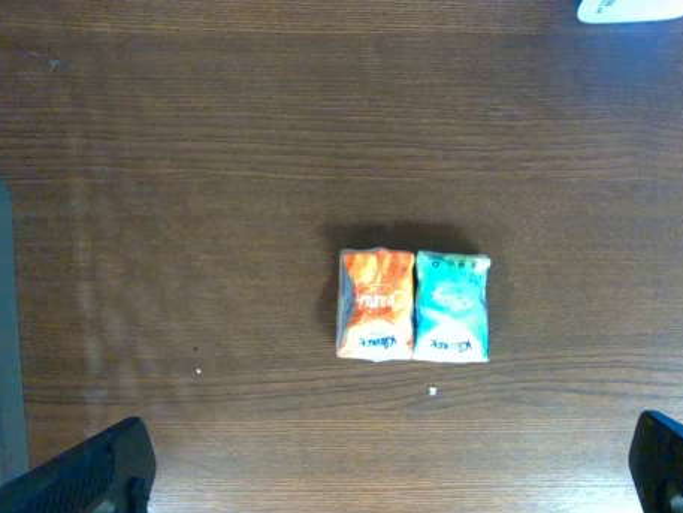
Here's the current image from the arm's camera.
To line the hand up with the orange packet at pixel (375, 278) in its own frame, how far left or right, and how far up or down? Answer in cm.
Move 1.3 cm to the left and 7.7 cm down.

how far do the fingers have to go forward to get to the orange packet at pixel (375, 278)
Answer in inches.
Looks like 8.7 in.

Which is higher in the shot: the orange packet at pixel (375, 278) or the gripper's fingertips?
In the shot, the orange packet at pixel (375, 278) appears higher than the gripper's fingertips.

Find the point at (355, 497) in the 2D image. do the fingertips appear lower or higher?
The fingertips are higher in the 2D image.

